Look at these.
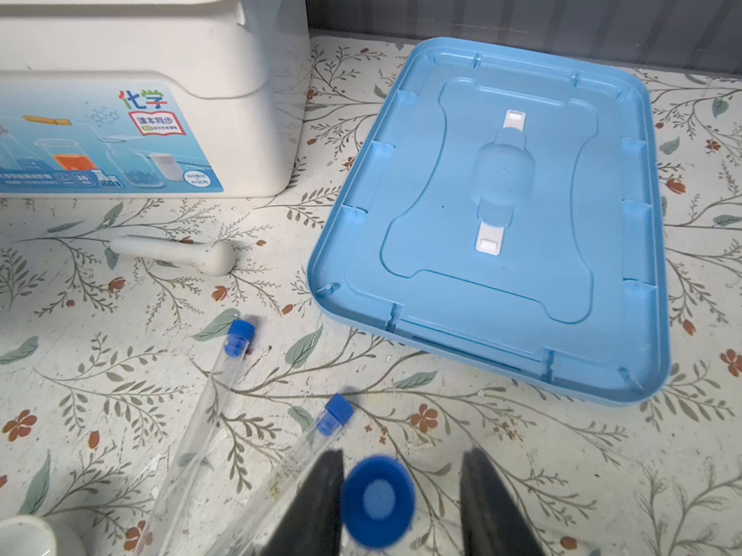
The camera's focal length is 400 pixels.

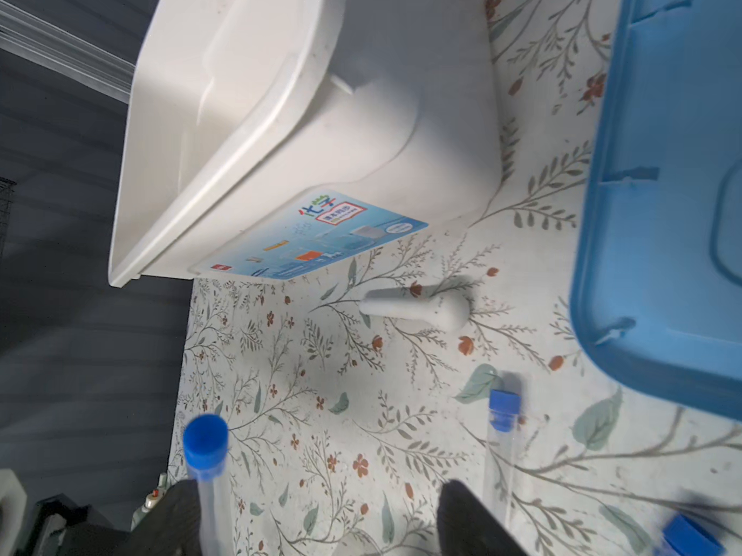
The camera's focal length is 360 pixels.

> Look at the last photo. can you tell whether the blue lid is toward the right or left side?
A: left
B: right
A
